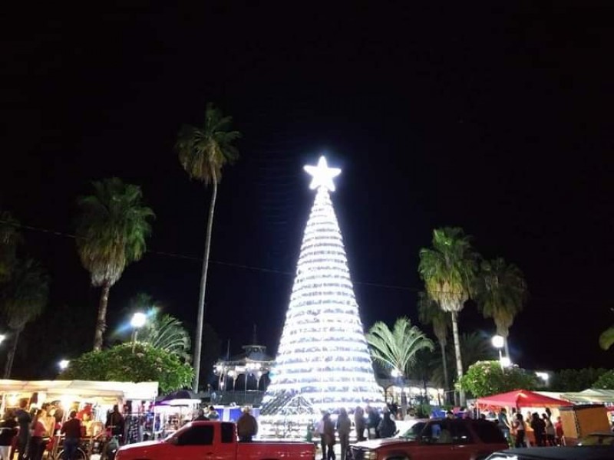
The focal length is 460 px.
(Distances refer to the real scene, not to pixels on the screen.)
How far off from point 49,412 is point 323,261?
53.1ft

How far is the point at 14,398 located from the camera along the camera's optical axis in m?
18.6

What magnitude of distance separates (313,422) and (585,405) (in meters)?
11.4

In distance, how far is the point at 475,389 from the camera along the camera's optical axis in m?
30.2

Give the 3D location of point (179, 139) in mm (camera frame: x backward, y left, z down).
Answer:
(-33438, 9163, -6561)

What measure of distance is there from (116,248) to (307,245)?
1154cm

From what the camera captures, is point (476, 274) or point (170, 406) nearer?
point (170, 406)

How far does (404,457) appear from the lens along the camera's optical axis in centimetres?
1008

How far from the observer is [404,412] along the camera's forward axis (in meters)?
26.5

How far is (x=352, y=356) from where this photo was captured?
86.6 ft

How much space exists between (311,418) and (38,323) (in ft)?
114

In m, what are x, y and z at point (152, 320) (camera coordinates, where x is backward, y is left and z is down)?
(-44.31, 14.79, 8.62)

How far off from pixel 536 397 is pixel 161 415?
1635cm

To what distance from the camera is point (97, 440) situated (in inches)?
631

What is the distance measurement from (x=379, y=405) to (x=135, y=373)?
13079 millimetres

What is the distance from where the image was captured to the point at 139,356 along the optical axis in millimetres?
24281

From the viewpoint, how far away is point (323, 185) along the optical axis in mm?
30672

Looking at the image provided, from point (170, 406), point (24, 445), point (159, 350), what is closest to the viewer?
point (24, 445)

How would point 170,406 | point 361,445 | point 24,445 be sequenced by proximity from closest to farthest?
point 361,445 → point 24,445 → point 170,406

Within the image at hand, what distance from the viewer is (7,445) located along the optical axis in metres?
12.3

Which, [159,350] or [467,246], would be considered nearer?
[159,350]

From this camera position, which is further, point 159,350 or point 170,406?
point 159,350

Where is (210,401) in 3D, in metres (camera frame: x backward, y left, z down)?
(-32.41, 6.73, 11.99)
